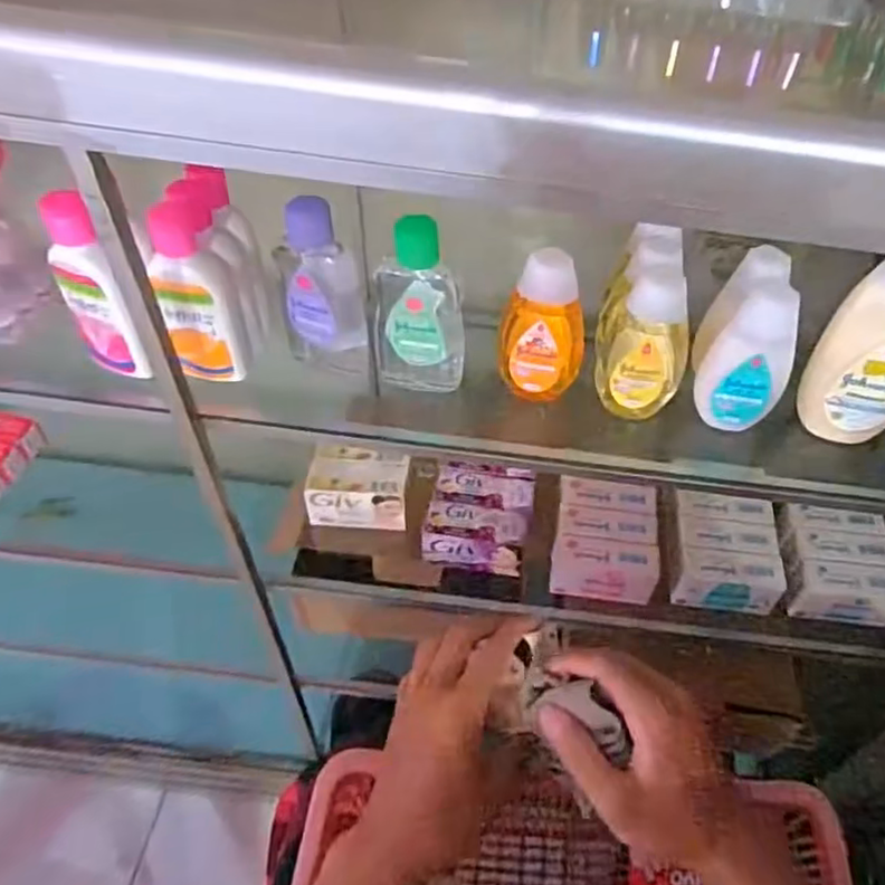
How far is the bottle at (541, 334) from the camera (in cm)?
46.8
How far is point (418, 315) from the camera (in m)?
0.453
